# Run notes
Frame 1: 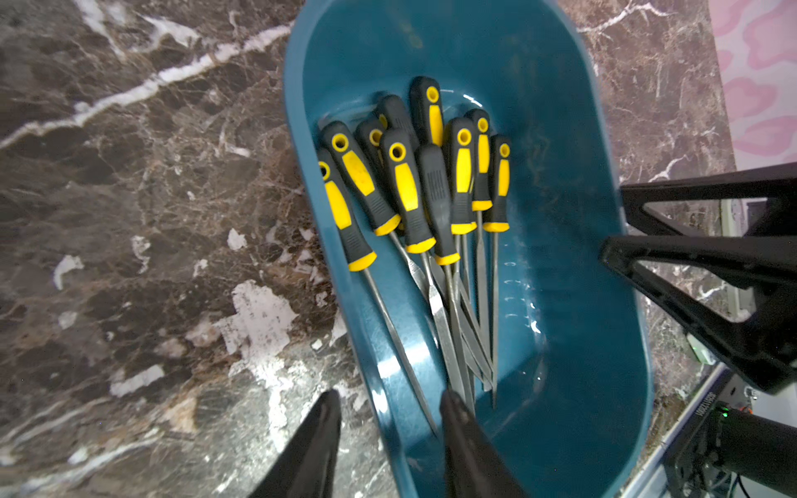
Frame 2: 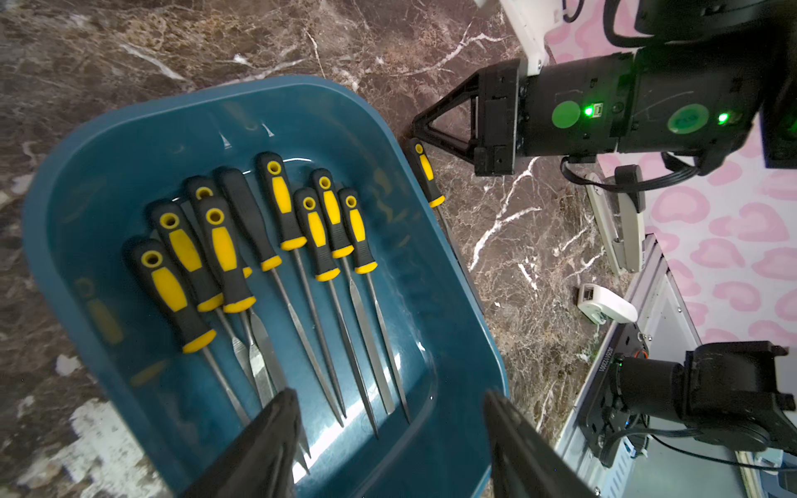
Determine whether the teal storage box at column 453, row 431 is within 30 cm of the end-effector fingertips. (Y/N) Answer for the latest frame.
Y
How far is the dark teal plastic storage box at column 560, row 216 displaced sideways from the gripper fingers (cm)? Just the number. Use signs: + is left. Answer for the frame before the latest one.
-11.0
